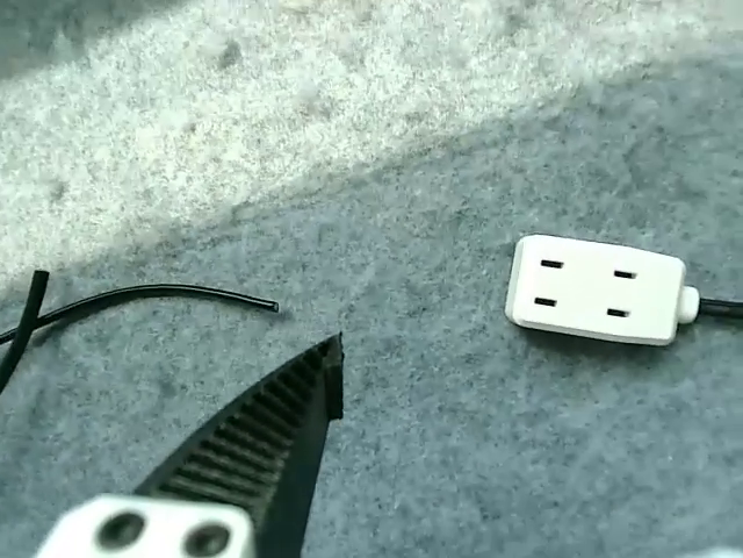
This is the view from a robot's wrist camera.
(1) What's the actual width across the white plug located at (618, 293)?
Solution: 1.2 in.
